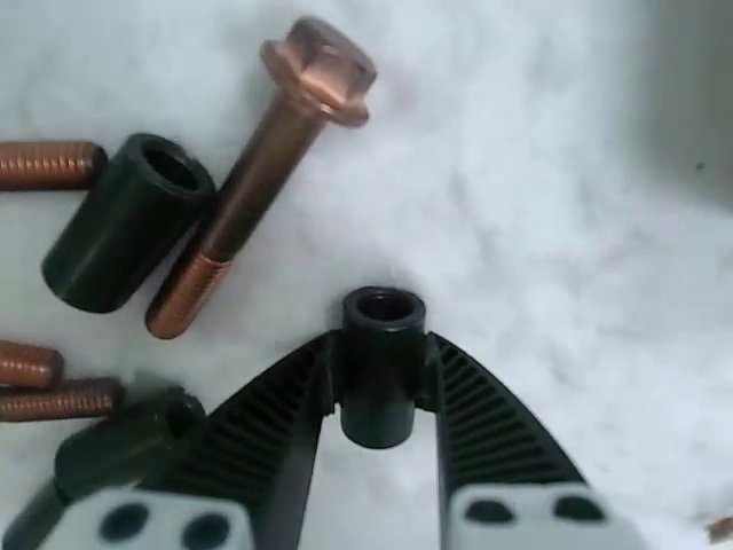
Estimate the true distance between the short black sleeve near [380, 367] and the copper bolt near [269, 172]. In m, please.
0.049
What is the length of the short black sleeve at its widest or tallest, whichever is longer? In m, please.
0.041
Can you estimate how wide the short black sleeve actually is? In m, please.
0.019
